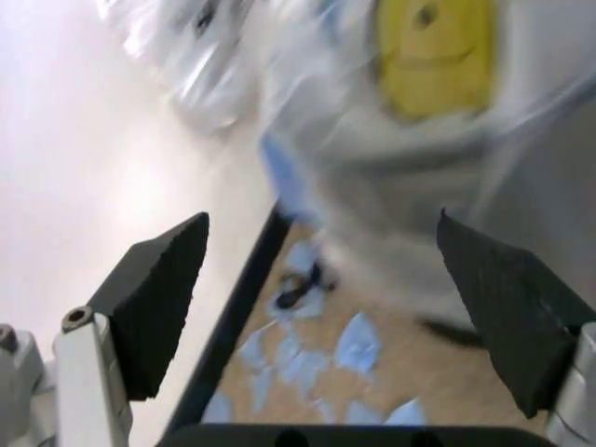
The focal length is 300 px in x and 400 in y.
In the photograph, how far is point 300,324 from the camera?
0.459 meters

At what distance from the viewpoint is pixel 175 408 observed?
0.432 meters

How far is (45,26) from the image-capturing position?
0.293m

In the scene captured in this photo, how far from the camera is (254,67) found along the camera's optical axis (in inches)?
17.59

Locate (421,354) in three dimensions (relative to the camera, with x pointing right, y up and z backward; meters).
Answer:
(0.146, -0.112, -0.355)

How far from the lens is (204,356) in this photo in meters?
0.457

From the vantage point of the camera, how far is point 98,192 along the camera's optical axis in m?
0.338

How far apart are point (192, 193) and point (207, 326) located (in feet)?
0.505

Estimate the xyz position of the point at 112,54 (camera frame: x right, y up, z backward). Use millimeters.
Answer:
(-207, 146, -336)

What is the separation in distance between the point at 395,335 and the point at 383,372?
0.123 ft

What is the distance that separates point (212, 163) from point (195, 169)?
2.9 centimetres

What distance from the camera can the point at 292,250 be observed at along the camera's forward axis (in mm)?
530

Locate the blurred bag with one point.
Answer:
(428, 56)

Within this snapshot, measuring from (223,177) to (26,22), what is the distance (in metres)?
0.244

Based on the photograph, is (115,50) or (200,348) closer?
(115,50)

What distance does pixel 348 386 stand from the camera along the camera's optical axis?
0.382 m

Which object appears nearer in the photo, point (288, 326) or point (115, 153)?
point (115, 153)

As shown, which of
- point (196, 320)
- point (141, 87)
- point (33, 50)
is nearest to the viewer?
point (33, 50)
